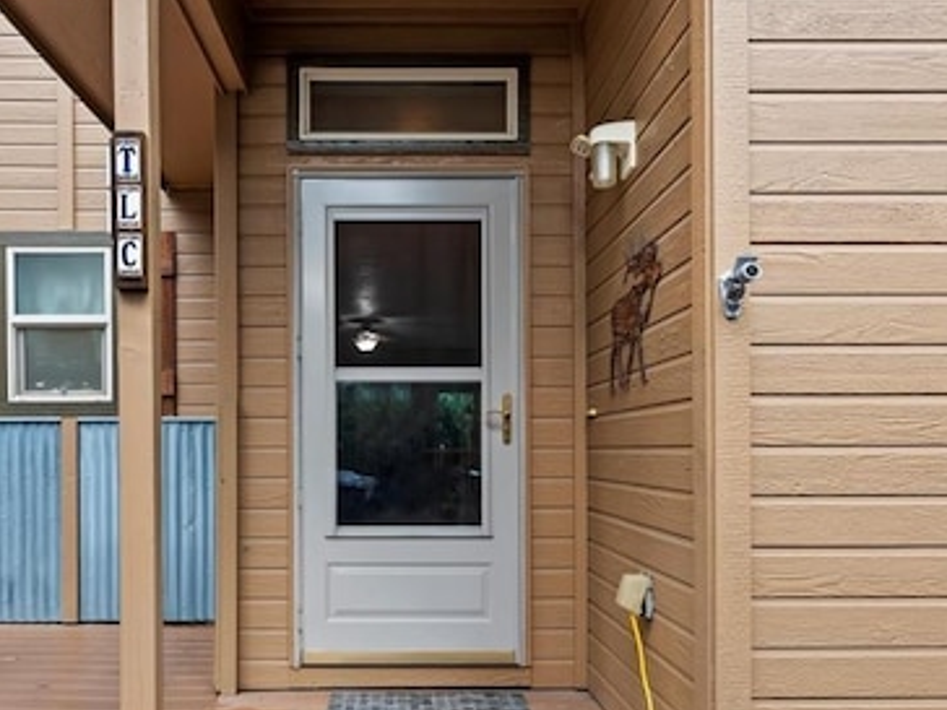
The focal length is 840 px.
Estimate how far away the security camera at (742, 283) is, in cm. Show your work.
Endpoints: (754, 253), (724, 318)
Physical size: about 16.7 cm
Apparent size = sqrt((754 - 724)^2 + (318 - 253)^2) = 72 px
Distance = focal length * physical size / apparent size = 840 * 16.7 / 72 = 194.8 cm
